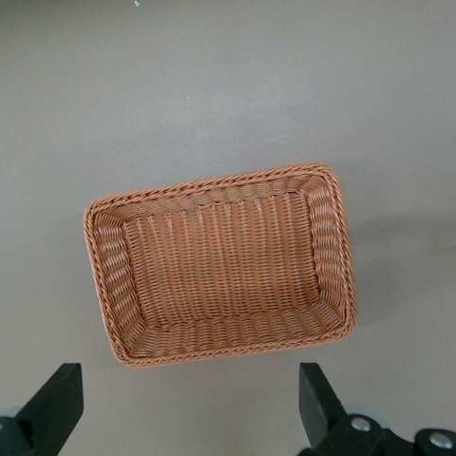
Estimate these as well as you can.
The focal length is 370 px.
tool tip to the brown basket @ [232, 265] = 15.2 in.
